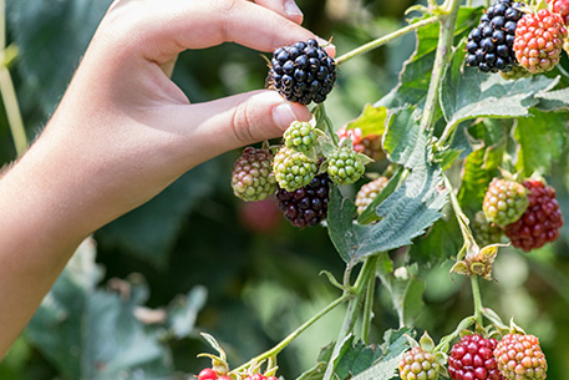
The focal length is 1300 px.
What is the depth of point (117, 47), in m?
0.416
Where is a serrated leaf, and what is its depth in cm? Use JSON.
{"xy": [391, 213], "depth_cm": 38.3}
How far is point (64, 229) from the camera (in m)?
0.434
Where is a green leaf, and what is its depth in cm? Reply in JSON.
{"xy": [489, 96], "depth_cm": 39.4}
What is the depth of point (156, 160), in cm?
41.4
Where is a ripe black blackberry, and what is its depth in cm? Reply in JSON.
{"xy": [494, 38], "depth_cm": 38.6}
